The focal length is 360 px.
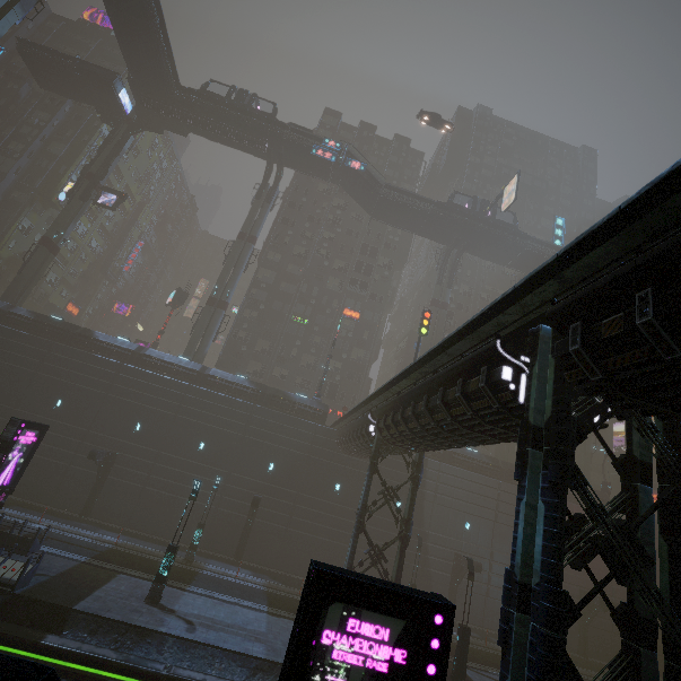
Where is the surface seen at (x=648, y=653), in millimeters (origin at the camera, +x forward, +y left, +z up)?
(6647, -5765, -5851)

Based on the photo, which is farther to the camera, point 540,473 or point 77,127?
point 77,127

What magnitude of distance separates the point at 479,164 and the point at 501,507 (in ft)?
175

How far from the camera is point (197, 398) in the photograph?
104ft

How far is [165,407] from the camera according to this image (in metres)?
30.9

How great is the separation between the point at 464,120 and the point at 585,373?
74.1 metres

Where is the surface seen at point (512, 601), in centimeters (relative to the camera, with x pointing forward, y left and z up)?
(666, -321, -488)

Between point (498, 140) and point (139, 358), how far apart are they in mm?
68676

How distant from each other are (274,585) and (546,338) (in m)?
25.2

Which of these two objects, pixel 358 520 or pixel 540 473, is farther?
pixel 358 520

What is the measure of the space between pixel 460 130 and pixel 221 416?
63.7 meters

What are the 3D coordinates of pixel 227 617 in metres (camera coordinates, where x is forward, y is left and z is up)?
(17.57, 5.58, -13.68)

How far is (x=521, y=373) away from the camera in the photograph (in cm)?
909

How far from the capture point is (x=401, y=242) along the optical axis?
5502 cm

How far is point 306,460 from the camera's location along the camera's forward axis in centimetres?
3153

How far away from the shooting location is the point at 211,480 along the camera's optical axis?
2970cm

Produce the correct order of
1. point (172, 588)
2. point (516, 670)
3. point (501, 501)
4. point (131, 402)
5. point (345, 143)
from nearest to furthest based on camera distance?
point (516, 670)
point (172, 588)
point (131, 402)
point (501, 501)
point (345, 143)

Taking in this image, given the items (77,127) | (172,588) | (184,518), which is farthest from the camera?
(77,127)

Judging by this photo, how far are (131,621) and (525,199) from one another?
71.9 metres

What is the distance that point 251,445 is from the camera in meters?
31.1

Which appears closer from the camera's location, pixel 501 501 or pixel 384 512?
pixel 384 512

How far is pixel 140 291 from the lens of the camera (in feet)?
250

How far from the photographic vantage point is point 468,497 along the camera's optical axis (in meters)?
32.9
